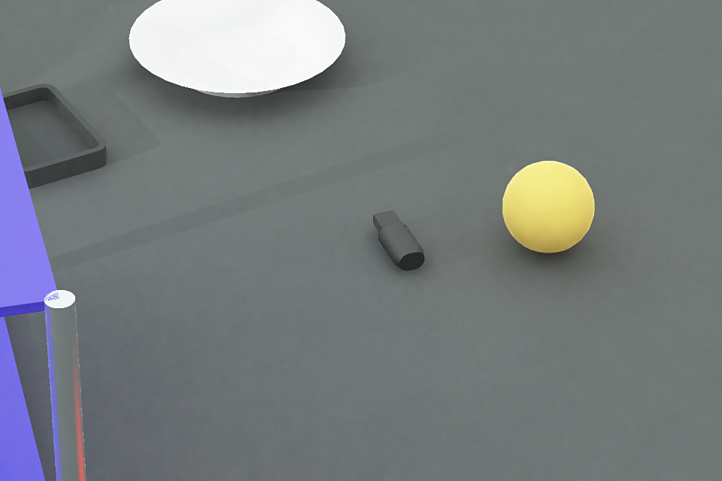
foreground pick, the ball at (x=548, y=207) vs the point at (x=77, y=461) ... the point at (x=77, y=461)
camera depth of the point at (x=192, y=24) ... 1.81 m
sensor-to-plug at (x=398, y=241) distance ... 1.60 m
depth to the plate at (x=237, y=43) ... 1.80 m
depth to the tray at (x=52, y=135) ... 1.71 m
